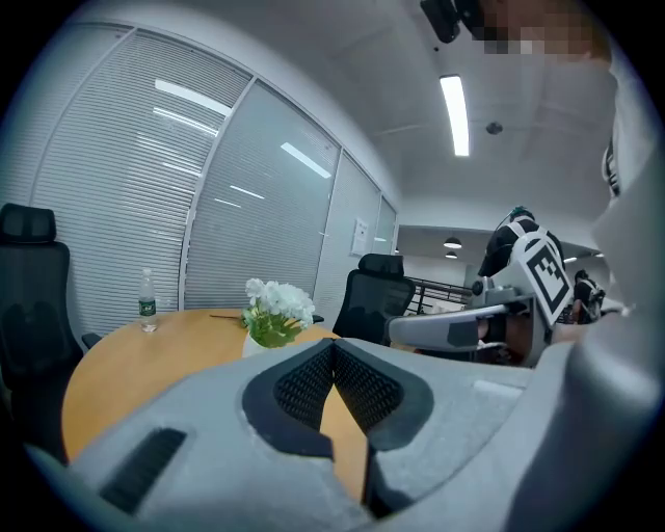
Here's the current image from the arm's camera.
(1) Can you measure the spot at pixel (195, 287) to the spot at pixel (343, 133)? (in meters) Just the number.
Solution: 2.00
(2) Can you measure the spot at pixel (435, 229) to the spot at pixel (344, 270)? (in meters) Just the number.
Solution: 2.30
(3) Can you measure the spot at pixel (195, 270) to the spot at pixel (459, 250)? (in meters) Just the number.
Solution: 5.19
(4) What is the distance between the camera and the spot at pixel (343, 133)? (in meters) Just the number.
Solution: 1.48
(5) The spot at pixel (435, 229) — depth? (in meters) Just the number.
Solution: 2.79
